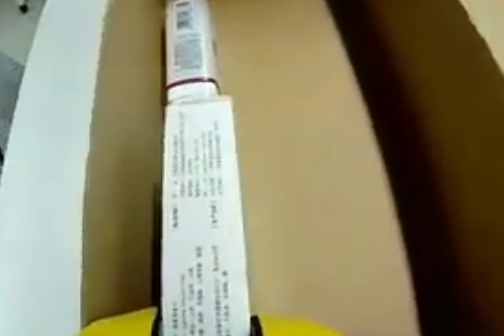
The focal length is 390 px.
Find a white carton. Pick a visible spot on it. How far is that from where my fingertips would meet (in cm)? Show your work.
Where the fingertips would meet: at (240, 301), depth ≈ 12.8 cm
White carton: at (203, 251), depth ≈ 11.9 cm
Forward = object depth - fingertip depth = 11.9 - 12.8 = -0.9 cm
Right of the fingertips ≈ -1.3 cm
Down from the fingertips ≈ -2.1 cm
Straight-line distance = √(forward² + right² + down²) = √((-0.9)² + (-1.3)² + (-2.1)²) = 2.6 cm
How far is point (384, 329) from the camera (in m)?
0.154
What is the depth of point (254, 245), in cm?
18.6
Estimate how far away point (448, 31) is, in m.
0.145
